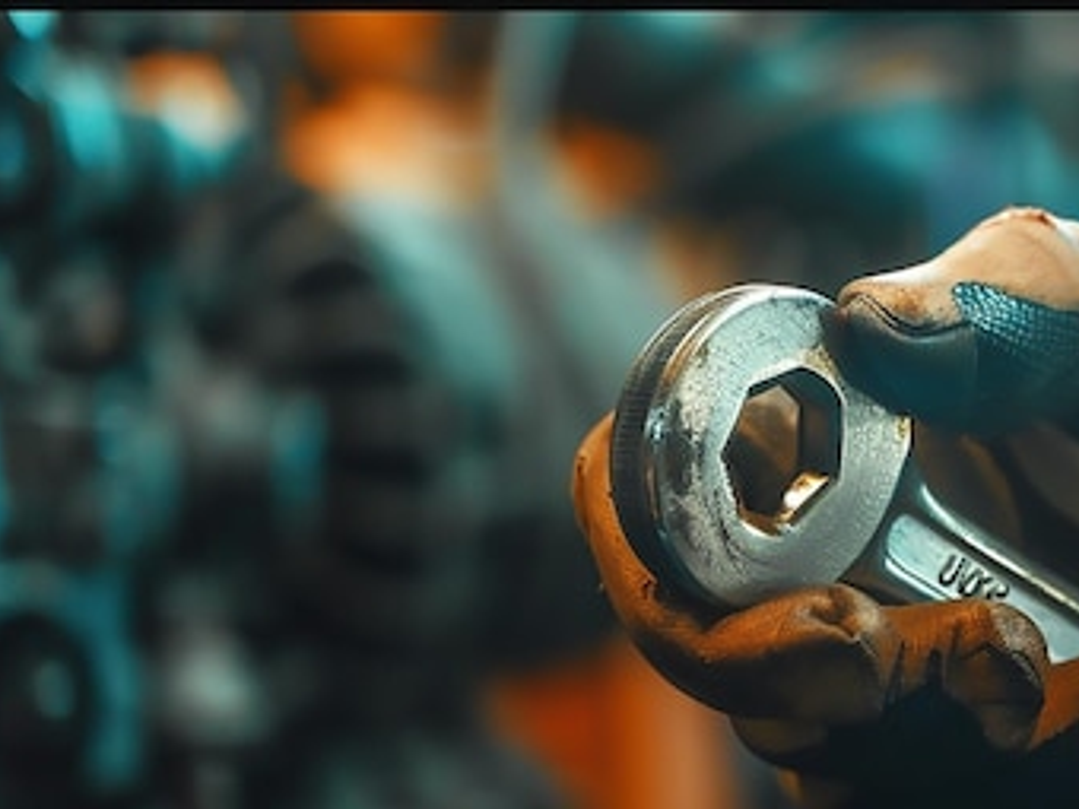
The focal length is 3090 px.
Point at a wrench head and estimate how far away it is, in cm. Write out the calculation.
Position in the image: (725, 458)
Edges: (737, 287), (763, 598)
Size in pixels = √((763 - 737)² + (598 - 287)²) = 312 px
True size ≈ 5.1 cm
Distance from the camera = focal length × true size / size in pixels = 3090 × 5.1 / 312 = 50.5 cm
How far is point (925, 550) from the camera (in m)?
0.527
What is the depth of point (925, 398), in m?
0.519
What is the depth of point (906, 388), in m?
0.515
